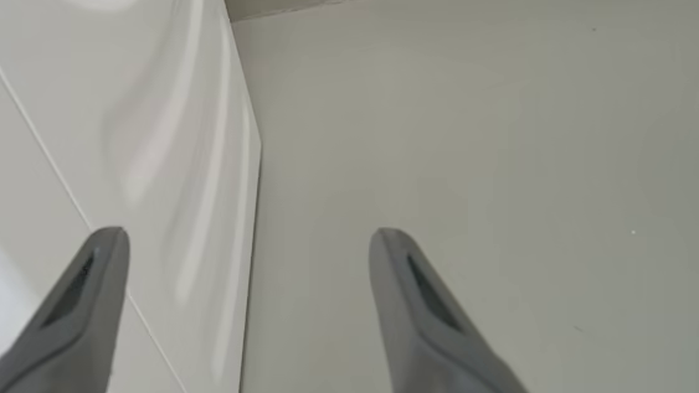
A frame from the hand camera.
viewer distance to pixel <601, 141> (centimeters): 68
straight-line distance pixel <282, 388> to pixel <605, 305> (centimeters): 27
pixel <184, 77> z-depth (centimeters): 44
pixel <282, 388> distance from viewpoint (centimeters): 52
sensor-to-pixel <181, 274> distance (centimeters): 40
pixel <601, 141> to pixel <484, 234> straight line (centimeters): 17
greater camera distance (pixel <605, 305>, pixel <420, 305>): pixel <605, 305>
